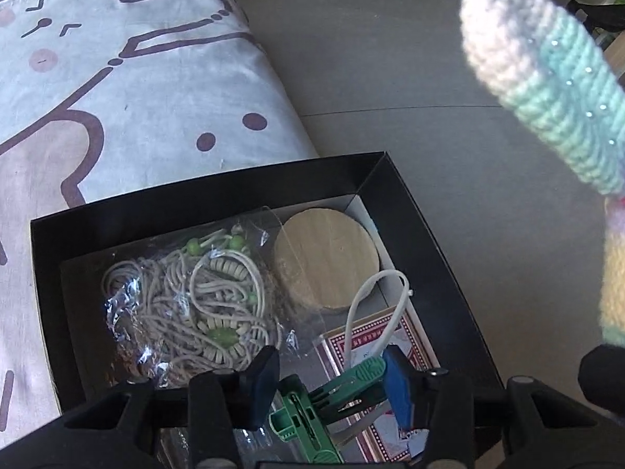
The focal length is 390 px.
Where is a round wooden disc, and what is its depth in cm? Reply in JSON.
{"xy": [327, 265], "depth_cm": 23.5}
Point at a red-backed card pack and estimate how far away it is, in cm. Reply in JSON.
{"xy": [416, 343], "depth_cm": 23.0}
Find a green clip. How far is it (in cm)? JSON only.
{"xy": [327, 401], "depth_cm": 14.0}
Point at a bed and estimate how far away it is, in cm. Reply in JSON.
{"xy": [87, 102], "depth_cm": 24.5}
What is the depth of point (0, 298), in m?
0.17
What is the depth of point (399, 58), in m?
0.69
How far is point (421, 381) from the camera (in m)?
0.10
